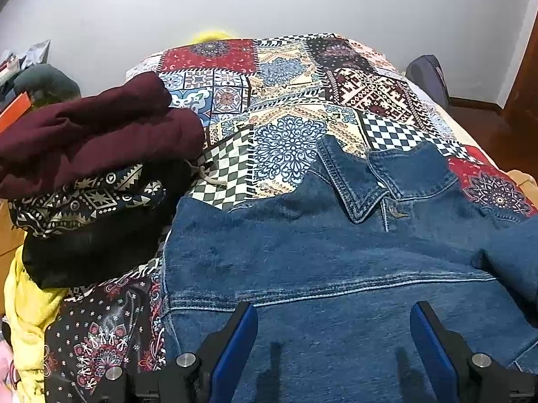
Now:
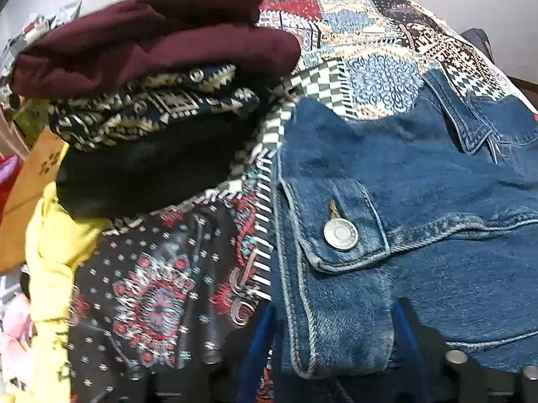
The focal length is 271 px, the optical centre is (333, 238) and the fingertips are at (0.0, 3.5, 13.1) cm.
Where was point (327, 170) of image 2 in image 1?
[198, 264]
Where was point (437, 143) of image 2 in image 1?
[322, 216]
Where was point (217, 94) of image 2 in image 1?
[131, 191]
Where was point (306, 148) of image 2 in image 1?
[179, 247]
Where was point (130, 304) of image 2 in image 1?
[87, 363]
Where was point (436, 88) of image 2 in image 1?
[325, 158]
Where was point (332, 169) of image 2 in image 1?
[203, 262]
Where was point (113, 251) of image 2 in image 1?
[71, 318]
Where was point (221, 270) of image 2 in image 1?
[144, 340]
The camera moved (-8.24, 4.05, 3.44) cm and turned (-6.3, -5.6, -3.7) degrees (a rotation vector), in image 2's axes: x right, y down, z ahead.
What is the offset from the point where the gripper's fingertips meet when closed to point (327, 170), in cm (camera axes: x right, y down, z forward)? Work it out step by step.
Match in image 1: (198, 264)
Lens distortion: too large to triangulate
Depth by eye ≈ 16.1 cm
Right of the camera = (x - centre x) × depth / focal length = (327 - 333) × 16.1 / 271 = -0.4 cm
Down from the camera = (y - centre y) × depth / focal length = (170 - 238) × 16.1 / 271 = -4.0 cm
Offset = (right, down, depth) - fingertips = (-0.4, -4.0, 16.1) - (0.0, 3.5, 13.1) = (-0.4, -7.5, 3.0) cm
Between the fingers? no
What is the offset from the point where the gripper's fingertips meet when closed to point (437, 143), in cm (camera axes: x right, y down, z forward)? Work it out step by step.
Match in image 1: (322, 216)
Lens distortion: too large to triangulate
Depth by eye ≈ 23.4 cm
Right of the camera ≈ 9.9 cm
Down from the camera ≈ -9.1 cm
Offset = (right, down, depth) - fingertips = (9.9, -9.1, 23.4) - (0.0, 3.5, 13.1) = (9.9, -12.6, 10.3) cm
Between the fingers? no
